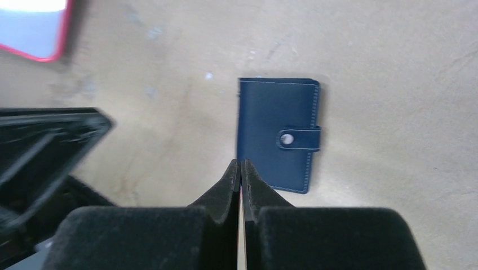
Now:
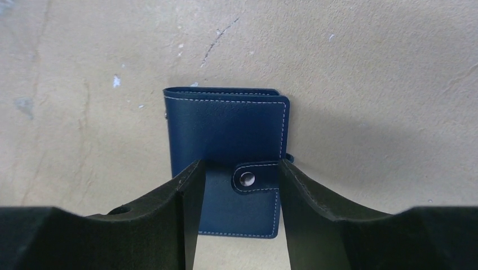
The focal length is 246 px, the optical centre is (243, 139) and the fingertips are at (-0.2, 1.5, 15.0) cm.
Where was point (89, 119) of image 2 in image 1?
[187, 101]
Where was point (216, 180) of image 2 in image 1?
[267, 140]
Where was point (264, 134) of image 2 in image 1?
[301, 106]
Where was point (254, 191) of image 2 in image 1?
[292, 149]
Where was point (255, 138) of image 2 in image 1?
[296, 109]
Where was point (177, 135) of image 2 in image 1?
[244, 106]
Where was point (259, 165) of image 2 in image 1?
[296, 130]
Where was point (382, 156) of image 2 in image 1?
[392, 129]
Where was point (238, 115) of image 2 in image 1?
[285, 92]
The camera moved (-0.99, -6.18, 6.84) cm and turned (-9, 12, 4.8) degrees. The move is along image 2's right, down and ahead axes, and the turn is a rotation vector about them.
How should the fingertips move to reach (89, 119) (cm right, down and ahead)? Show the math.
Match in image 1: (187, 101)
Lens distortion: small
Corrected for the turn = (187, 101) rotated by (9, -12, -4.8) degrees = (121, 63)
Parallax in y = 63 - 119 = -56 px
Pixels from centre = 63 - 139 = -76 px
Depth = (focal length × move down - pixels from centre × move ahead) / parallax = (246 × (-6.18) - (-76) × 6.84) / (-56) = (-1520.28 - (-519.84)) / (-56) = -1000.44 / (-56) = 17.9 cm
Right of the camera ≈ -11.4 cm
Down from the camera ≈ -1.5 cm
From the fingertips = (right, down, depth) - fingertips = (-11.4, -1.5, 17.9) - (-0.2, 1.5, 15.0) = (-11.2, -3.0, 2.9) cm
Between the fingers? no
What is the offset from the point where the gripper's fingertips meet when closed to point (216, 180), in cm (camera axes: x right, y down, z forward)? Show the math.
Match in image 1: (267, 140)
Lens distortion: small
Corrected for the turn = (267, 140) rotated by (9, -12, -4.8) degrees = (214, 101)
Parallax in y = 101 - 180 = -79 px
Pixels from centre = 101 - 139 = -38 px
Depth = (focal length × move down - pixels from centre × move ahead) / parallax = (246 × (-6.18) - (-38) × 6.84) / (-79) = (-1520.28 - (-259.92)) / (-79) = -1260.36 / (-79) = 16.0 cm
Right of the camera = (x - centre x) × depth / focal length = (216 - 243) × 16.0 / 246 = -1.8 cm
Down from the camera = (y - centre y) × depth / focal length = (180 - 139) × 16.0 / 246 = 2.7 cm
From the fingertips = (right, down, depth) - fingertips = (-1.8, 2.7, 16.0) - (-0.2, 1.5, 15.0) = (-1.6, 1.2, 1.0) cm
Between the fingers? maybe
